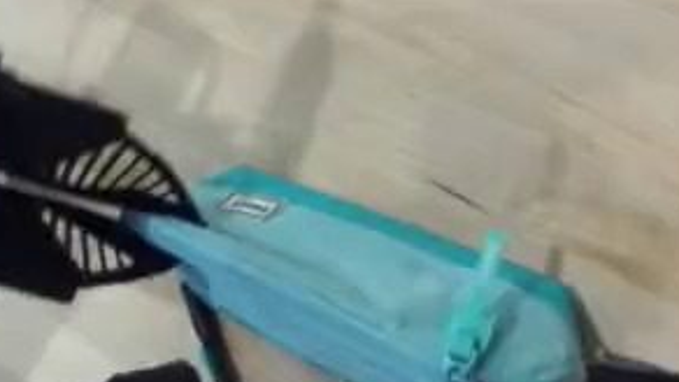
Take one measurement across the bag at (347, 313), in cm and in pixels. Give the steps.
True size ≈ 7.9 cm
Edge pixels: (321, 369), (392, 220)
Size in pixels = √((392 − 321)² + (369 − 220)²) = 165 px
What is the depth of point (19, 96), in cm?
35.8
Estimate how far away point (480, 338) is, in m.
0.334
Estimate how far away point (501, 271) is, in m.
0.393
